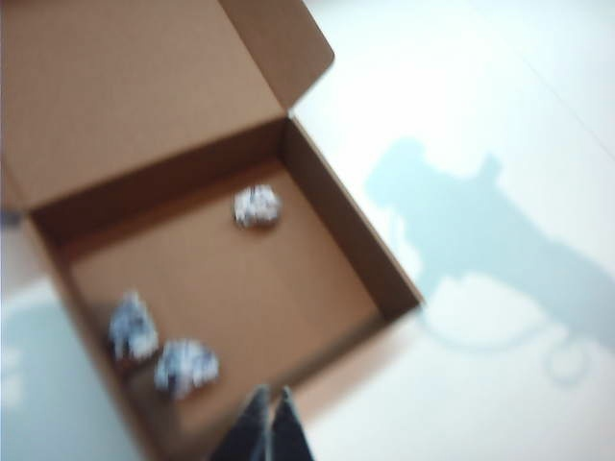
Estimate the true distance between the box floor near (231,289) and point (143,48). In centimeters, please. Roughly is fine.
19 cm.
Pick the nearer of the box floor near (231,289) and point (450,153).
The box floor near (231,289).
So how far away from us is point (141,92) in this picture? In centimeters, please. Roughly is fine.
32 cm.
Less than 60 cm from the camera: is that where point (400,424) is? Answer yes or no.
Yes.
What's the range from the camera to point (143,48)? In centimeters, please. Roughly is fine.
33 cm.
